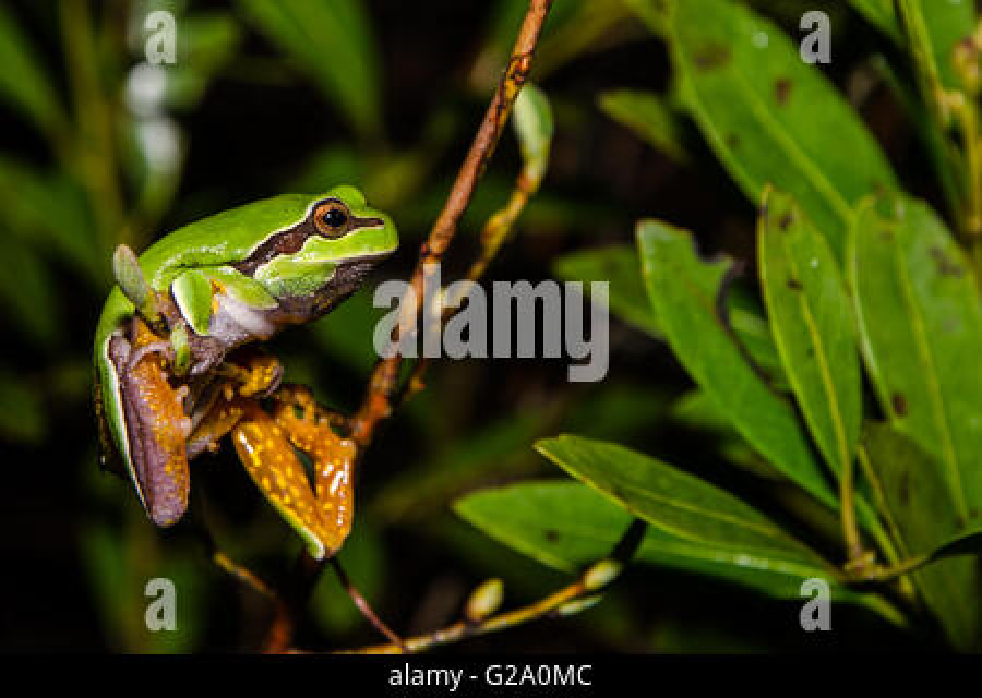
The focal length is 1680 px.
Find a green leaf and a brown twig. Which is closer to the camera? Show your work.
Green leaf: pixel (603, 524), depth ≈ 21.7 cm
Brown twig: pixel (535, 609), depth ≈ 19.3 cm
Depths: 19.3 < 21.7
Answer: brown twig
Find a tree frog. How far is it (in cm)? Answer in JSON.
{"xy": [212, 365], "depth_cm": 18.1}
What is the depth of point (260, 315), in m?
0.182
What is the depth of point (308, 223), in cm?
17.9
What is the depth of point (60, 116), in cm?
32.4
